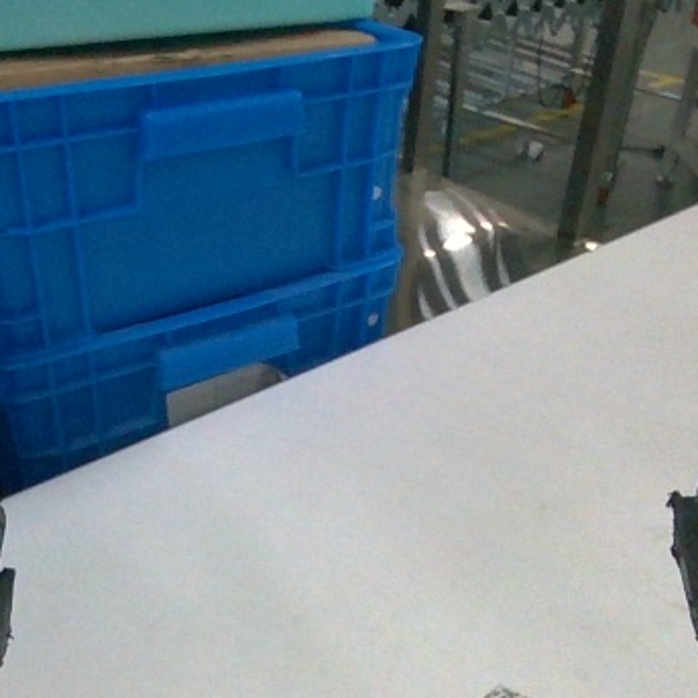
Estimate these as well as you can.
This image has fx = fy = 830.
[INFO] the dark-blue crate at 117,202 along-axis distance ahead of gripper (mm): 372
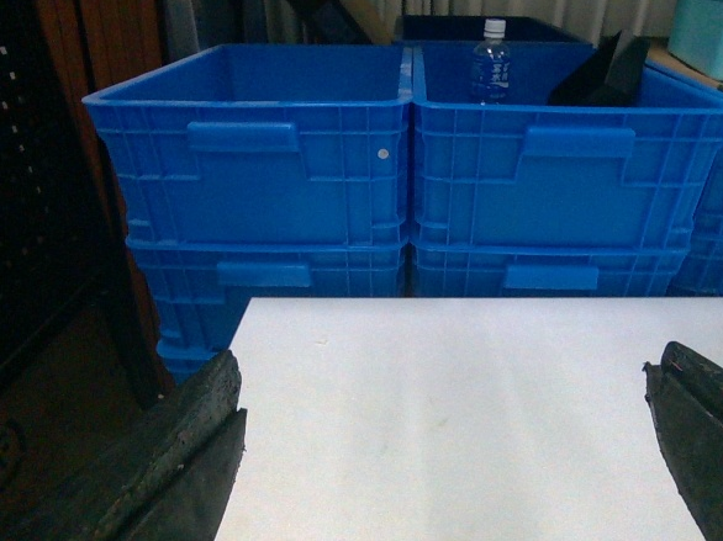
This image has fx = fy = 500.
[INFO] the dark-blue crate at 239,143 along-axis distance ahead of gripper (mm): 382
